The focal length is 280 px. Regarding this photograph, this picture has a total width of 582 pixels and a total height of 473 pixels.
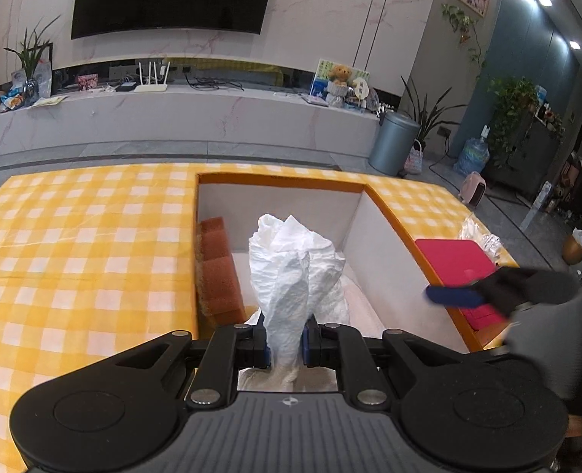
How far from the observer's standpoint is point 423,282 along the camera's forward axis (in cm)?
25.2

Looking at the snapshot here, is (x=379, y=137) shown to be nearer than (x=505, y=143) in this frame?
Yes

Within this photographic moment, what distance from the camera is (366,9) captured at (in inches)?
54.97

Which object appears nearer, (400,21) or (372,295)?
(372,295)

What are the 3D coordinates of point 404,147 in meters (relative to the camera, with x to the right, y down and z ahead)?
(0.723, -0.576, 1.663)

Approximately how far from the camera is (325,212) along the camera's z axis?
0.36m

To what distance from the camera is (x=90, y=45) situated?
3.703ft

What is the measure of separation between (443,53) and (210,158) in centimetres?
195.6

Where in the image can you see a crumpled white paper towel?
(292, 274)

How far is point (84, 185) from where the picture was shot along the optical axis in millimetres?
403

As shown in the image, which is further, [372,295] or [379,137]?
[379,137]

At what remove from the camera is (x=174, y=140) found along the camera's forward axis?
1517 millimetres

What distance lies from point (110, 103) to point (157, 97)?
0.956ft

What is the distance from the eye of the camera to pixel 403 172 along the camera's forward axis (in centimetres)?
182.6

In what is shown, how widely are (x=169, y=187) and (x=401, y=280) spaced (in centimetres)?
38.2

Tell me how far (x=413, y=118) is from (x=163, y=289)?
2325mm

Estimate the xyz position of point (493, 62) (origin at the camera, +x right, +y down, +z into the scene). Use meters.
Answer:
(1.821, -1.588, 1.710)

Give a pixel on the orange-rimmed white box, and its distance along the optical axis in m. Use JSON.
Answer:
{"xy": [279, 183], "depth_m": 0.317}

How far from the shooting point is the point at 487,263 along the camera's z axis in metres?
0.27
